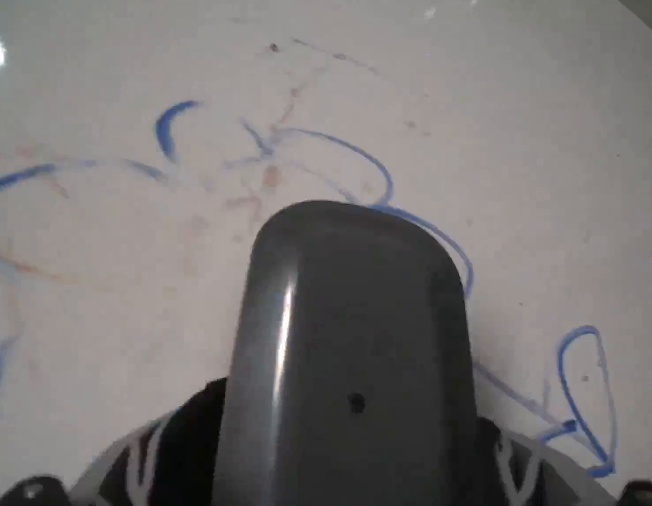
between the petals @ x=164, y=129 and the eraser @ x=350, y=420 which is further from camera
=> The petals.
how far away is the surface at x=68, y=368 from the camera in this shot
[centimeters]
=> I'd say 10.0 centimeters.
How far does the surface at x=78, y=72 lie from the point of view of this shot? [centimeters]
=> About 14.9 centimeters.
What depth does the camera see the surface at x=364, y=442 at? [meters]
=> It's roughly 0.080 meters from the lens.
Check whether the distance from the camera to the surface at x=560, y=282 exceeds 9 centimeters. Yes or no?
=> Yes.
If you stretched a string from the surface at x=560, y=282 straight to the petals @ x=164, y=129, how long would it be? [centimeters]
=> About 17.0 centimeters.
